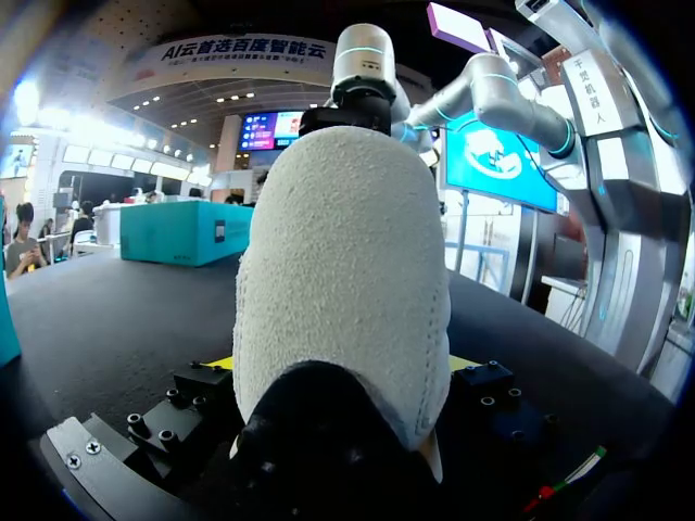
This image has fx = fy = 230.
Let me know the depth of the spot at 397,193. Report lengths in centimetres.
around 6.3 cm
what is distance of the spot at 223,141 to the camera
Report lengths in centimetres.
around 549.8 cm
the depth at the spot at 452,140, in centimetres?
around 131.2 cm
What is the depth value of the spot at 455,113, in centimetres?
around 44.2 cm
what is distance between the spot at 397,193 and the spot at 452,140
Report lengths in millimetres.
around 1681 mm
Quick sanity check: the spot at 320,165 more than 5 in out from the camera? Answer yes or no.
no
